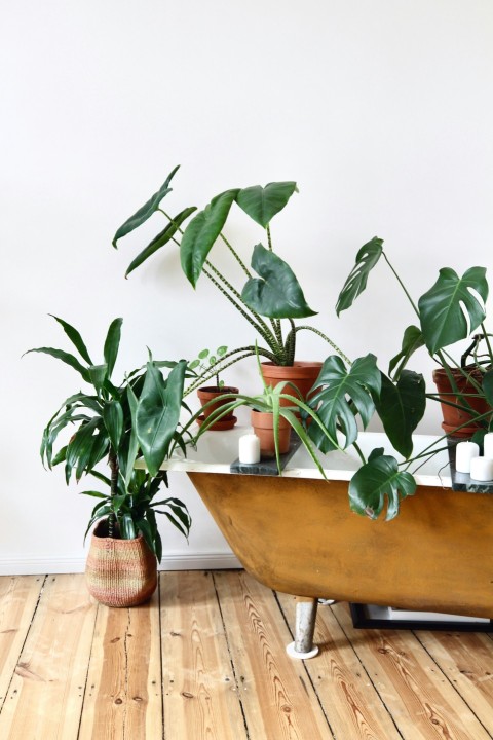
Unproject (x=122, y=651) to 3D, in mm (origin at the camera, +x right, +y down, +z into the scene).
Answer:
(-354, 803, 2184)

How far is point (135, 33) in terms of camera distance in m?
2.49

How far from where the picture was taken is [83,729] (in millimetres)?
1824

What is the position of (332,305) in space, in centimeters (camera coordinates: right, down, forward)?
(30, -22, 267)

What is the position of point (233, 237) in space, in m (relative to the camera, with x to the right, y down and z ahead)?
(-0.04, -0.45, 2.61)

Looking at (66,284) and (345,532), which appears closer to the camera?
(345,532)

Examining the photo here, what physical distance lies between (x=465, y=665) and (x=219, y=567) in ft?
3.16

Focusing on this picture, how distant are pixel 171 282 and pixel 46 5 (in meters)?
0.96

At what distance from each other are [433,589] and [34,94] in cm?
195

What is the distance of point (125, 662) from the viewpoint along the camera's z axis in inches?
83.6

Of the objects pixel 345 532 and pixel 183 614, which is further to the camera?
pixel 183 614

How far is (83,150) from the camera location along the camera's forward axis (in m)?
2.53

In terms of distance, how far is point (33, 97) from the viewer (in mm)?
2490

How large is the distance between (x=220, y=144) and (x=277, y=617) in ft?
5.11

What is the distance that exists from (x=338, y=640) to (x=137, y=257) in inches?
52.0

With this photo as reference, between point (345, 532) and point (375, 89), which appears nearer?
point (345, 532)

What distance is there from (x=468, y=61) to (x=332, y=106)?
482mm

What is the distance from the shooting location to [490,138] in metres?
2.60

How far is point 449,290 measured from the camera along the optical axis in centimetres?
179

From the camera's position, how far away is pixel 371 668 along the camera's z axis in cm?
211

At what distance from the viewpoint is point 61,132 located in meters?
2.52
